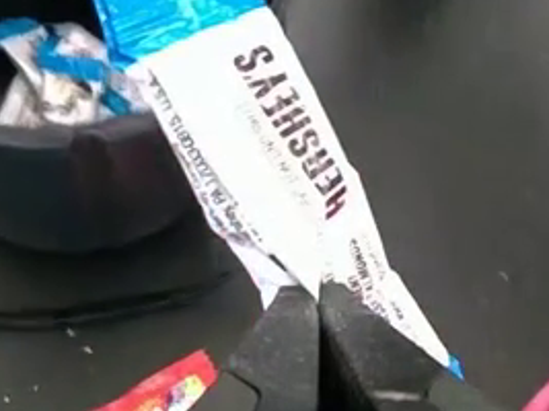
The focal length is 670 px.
Does the point at x=60, y=286 sit beyond the 10 centimeters mark from the camera? Yes or no? Answer: Yes.
camera to the point at x=393, y=231 distance pls
Answer in centimeters. No need to be exact. Answer: 37 centimeters.
Is the point at x=541, y=399 more distant from the camera than 40 centimeters? Yes or no? Answer: No.
what depth is the point at x=7, y=192 at
Answer in centimeters. No need to be exact. Answer: 24 centimeters.
Out of the point at x=348, y=101 and the point at x=216, y=270, which one is the farther away? Answer: The point at x=348, y=101.
how far away is the point at x=375, y=192 from the camera in this shot
Answer in centimeters. No need to be exact. Answer: 38 centimeters.
How far is it from the point at x=7, y=192 over to the point at x=375, y=192 in centimeters? No need to be exact. Answer: 20 centimeters.
